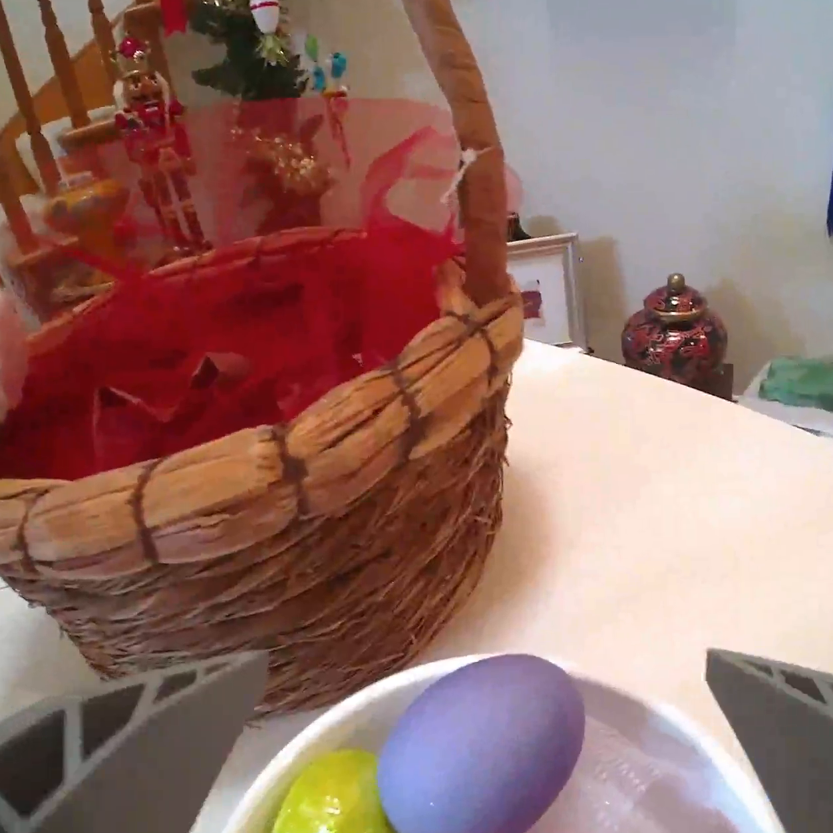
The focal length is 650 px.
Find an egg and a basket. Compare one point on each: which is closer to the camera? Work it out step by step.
Egg: pixel (484, 750), depth ~ 14.2 cm
Basket: pixel (324, 539), depth ~ 19.2 cm
Compare the depths: 14.2 < 19.2
Closer to the camera: egg
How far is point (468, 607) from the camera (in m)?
0.278
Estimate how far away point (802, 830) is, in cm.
7.9
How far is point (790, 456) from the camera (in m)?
0.331
